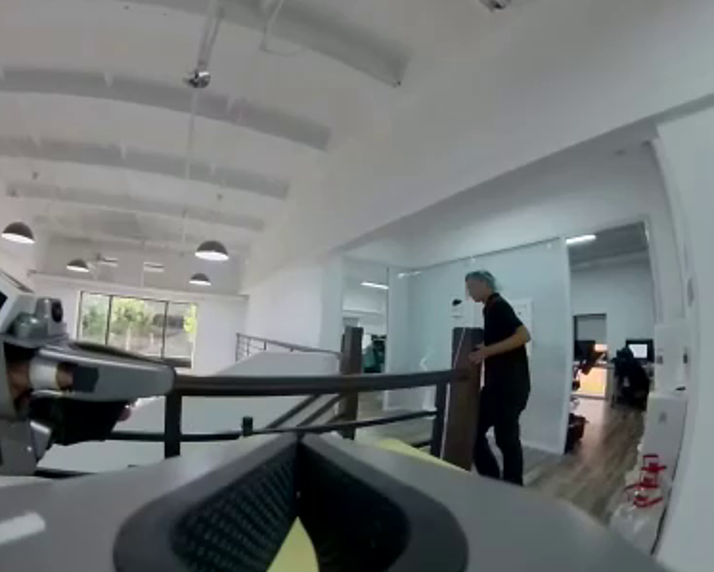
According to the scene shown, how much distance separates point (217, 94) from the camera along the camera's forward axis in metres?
2.77

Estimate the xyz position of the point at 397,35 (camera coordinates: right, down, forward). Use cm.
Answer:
(45.2, -225.4, 218.7)

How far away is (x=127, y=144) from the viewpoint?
327.8 cm

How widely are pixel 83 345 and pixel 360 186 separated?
309.3 cm

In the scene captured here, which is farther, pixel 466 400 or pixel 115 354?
pixel 466 400

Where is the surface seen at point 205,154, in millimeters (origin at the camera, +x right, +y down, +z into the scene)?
(-2235, -2054, 3800)

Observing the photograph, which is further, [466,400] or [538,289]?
[538,289]

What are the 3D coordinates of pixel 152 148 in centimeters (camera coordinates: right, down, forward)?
(-304.1, -216.9, 349.2)

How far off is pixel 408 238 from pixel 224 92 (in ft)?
11.91

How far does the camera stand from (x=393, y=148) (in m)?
2.66

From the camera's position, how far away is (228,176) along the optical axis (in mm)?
4421

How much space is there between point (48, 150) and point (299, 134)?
404.3cm

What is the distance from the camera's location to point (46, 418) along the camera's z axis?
140mm

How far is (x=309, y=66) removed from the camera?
8.201ft

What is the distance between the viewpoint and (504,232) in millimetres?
3741

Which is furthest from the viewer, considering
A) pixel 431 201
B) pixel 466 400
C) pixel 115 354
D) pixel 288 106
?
pixel 288 106

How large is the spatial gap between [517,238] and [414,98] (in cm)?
217.4

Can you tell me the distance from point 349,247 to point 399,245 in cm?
178.6

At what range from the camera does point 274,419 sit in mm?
2491

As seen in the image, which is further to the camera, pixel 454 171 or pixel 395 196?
pixel 395 196

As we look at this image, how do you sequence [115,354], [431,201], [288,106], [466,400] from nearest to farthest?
[115,354] → [466,400] → [431,201] → [288,106]

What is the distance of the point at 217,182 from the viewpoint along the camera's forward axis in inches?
170.64

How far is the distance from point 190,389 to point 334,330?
324.3 centimetres
